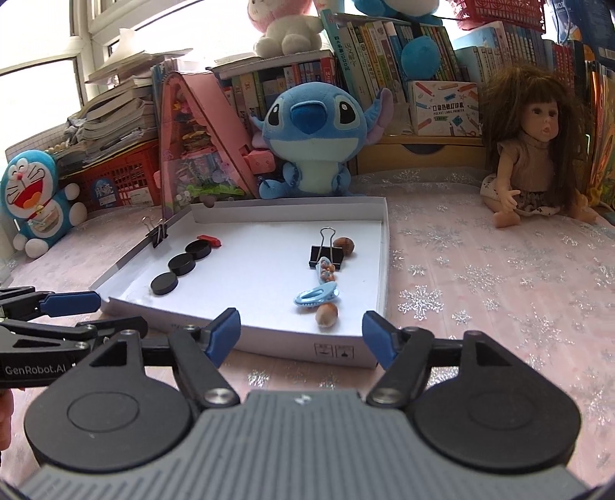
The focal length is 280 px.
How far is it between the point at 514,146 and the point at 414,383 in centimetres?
42.5

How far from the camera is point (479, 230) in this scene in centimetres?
31.9

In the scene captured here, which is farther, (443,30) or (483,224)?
(443,30)

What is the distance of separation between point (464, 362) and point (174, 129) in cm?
45.3

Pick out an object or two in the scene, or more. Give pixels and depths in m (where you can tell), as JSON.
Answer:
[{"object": "shallow white tray", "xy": [269, 340], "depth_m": 0.197}, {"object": "beaded clip", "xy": [326, 271], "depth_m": 0.269}, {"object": "black binder clip", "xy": [327, 252], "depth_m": 0.301}, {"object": "blue hair clip", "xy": [317, 295], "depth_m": 0.247}, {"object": "Doraemon plush", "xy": [33, 200]}, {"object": "doll", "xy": [534, 150], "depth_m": 0.303}]

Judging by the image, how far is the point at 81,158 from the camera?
50.6 cm

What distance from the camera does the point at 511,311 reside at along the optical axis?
0.202 m

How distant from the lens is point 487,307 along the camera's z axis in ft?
0.699

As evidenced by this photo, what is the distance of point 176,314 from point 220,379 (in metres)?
0.172

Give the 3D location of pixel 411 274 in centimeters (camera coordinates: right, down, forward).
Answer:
(10.7, 3.0, 27.1)

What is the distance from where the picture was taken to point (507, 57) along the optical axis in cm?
33.1

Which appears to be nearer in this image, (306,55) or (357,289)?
(357,289)

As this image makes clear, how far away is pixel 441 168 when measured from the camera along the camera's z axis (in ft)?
1.428

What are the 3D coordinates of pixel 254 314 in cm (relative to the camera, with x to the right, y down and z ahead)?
(-4.5, 6.3, 25.3)

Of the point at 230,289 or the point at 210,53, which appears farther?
the point at 210,53

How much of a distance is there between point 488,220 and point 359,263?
0.688 feet

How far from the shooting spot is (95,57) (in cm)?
59.9

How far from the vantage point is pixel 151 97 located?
46.9 centimetres
